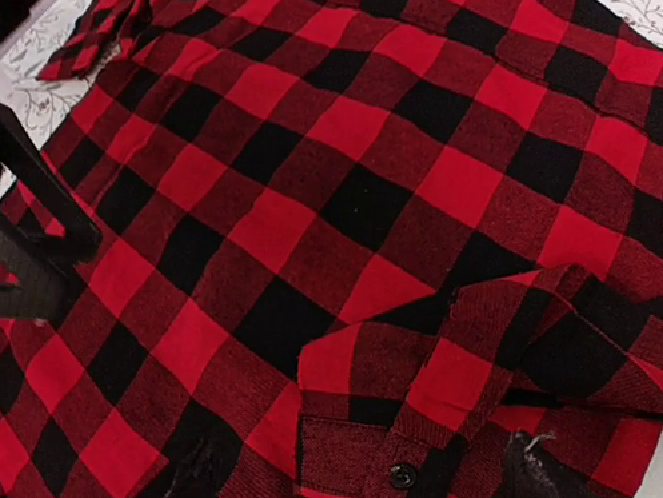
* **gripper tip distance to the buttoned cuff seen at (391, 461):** 103 millimetres.
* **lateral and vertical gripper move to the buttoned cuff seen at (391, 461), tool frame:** Right: 16 millimetres, then down: 84 millimetres.
